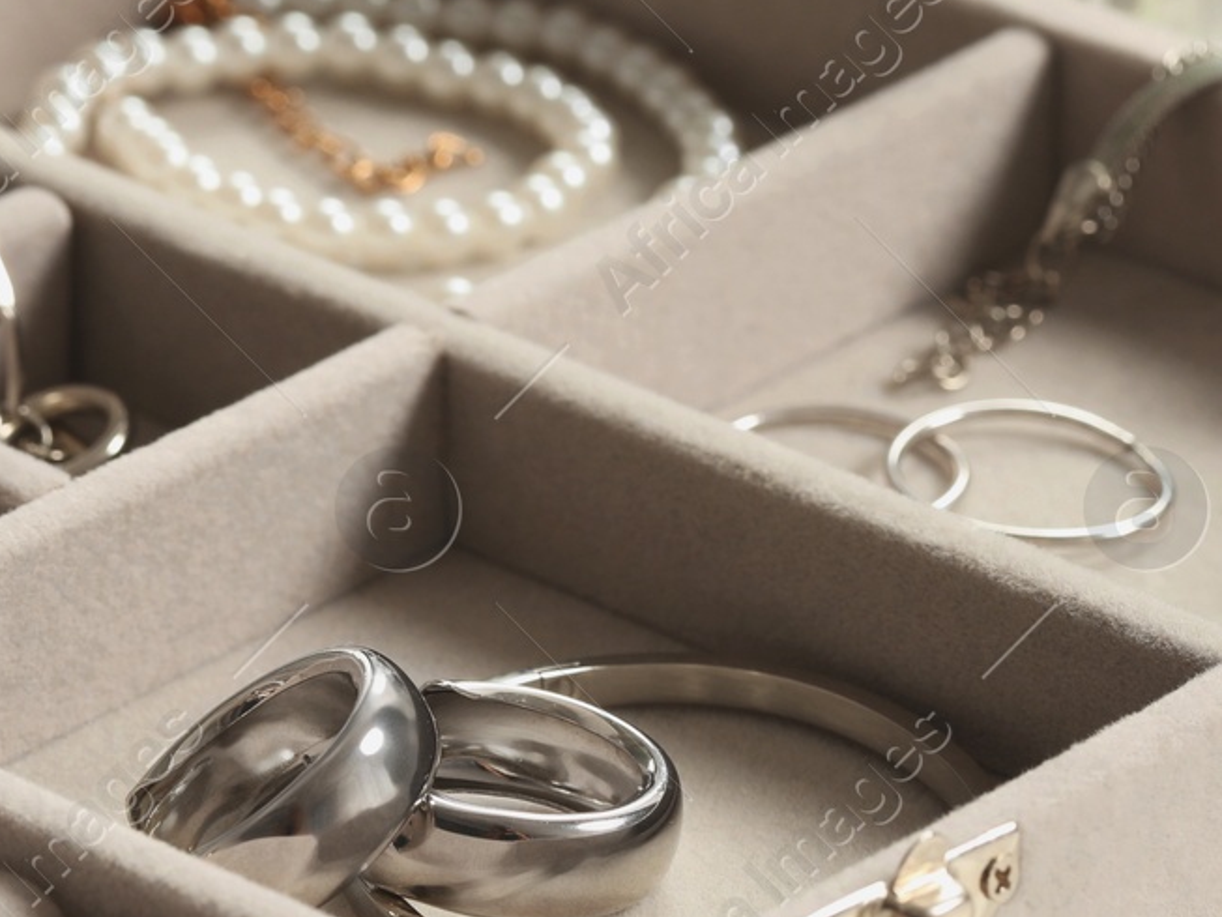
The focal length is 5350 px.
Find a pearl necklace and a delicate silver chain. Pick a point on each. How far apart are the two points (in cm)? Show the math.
Pearl necklace: pixel (399, 66), depth: about 61.6 cm
Delicate silver chain: pixel (1091, 210), depth: about 57.6 cm
Offset in the image plane: about 7.9 cm
Depth offset = 61.6 - 57.6 = 4.0 cm
Distance = sqrt(offset in the image plane^2 + depth offset^2) = sqrt(7.9^2 + 4.0^2) = 8.9 cm
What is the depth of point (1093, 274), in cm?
57.8
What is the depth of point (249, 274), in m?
0.544
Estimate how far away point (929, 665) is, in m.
0.506
